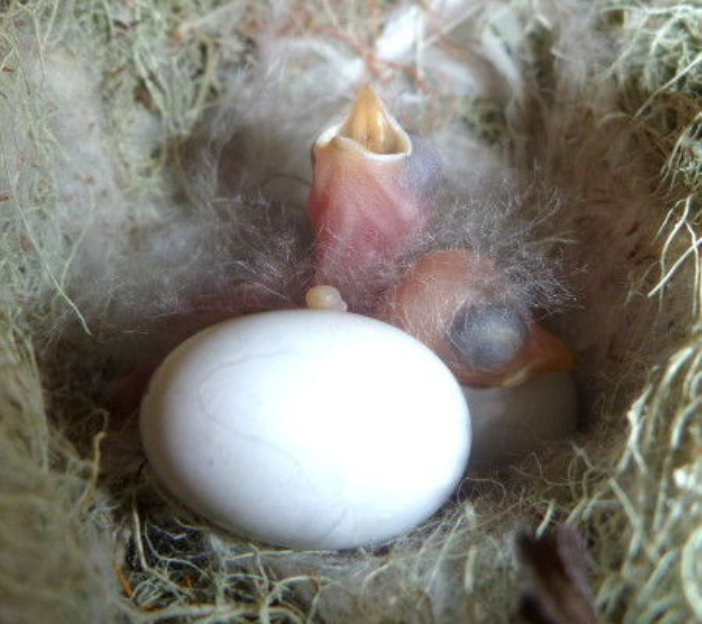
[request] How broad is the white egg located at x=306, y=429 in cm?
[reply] 1.3 centimetres
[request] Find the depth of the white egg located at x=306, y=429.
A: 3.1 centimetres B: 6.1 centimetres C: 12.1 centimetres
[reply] B: 6.1 centimetres
